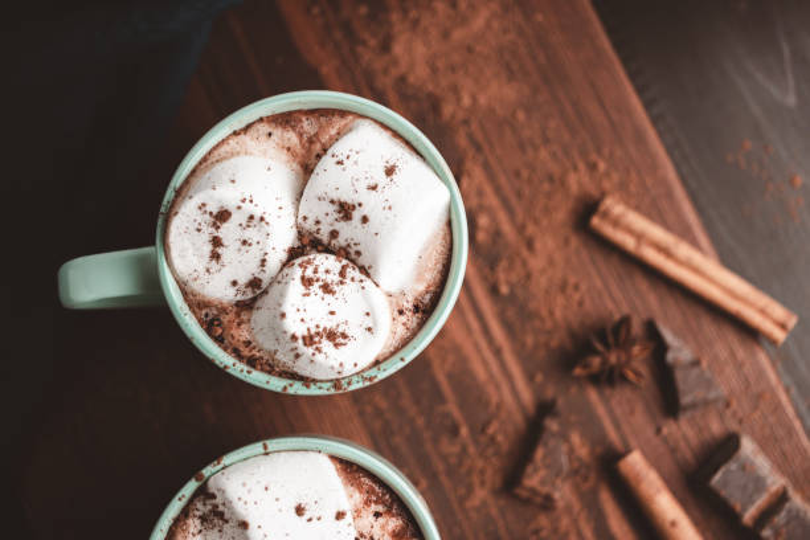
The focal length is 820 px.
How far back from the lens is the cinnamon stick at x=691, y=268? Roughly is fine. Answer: Somewhere near 296 millimetres.
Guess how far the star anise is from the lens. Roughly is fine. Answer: 287 millimetres from the camera.
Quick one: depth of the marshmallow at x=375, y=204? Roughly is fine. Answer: I'd say 212 millimetres.
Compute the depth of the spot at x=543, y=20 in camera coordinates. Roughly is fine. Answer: Maybe 295 millimetres.
